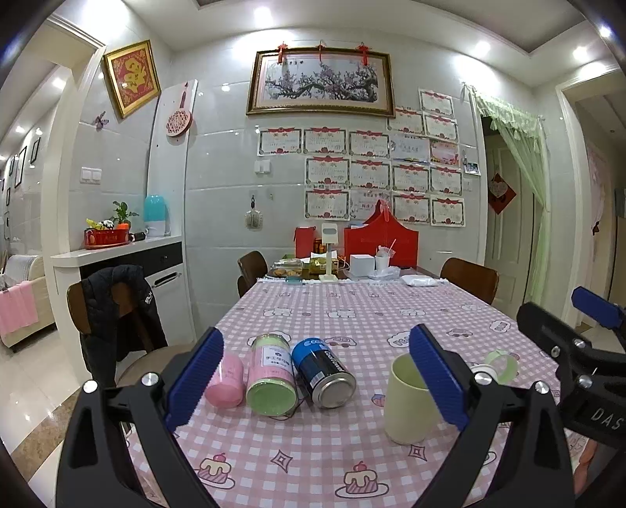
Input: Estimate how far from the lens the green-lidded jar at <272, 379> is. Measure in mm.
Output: The depth is 275 mm.
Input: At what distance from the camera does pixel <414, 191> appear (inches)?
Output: Roughly 56.3 in from the viewpoint.
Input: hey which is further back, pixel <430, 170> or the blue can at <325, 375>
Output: Pixel <430, 170> is the farther one.
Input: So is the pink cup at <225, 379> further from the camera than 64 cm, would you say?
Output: Nope
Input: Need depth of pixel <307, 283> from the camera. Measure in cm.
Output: That's 95.7 cm.
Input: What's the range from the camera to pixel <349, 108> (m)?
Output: Its depth is about 1.328 m.
